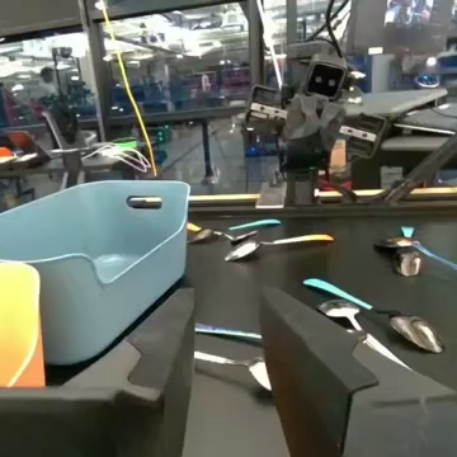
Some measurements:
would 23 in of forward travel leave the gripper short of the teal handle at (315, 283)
No.
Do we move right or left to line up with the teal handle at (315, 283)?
The answer is right.
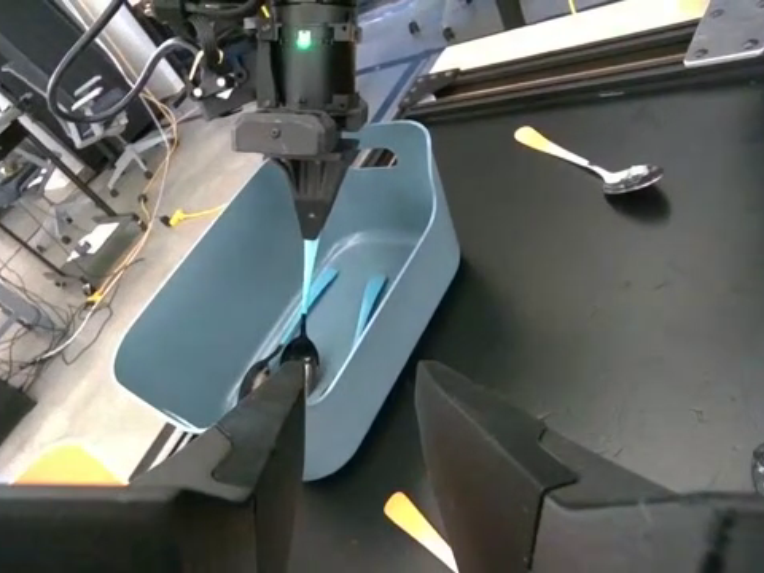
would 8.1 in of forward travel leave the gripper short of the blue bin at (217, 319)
Yes.
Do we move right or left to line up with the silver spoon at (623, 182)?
The answer is right.
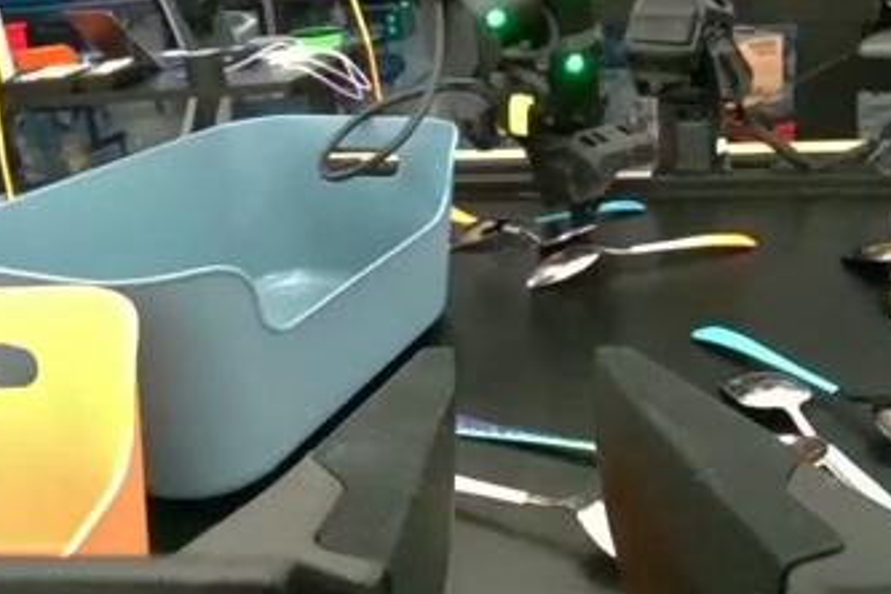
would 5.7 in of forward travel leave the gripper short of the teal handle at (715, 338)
Yes.
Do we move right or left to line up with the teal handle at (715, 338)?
The answer is right.
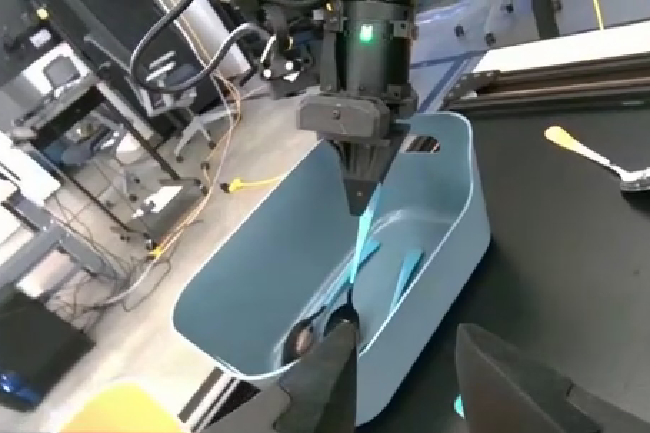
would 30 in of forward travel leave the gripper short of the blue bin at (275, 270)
No.
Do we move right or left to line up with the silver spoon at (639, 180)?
The answer is right.
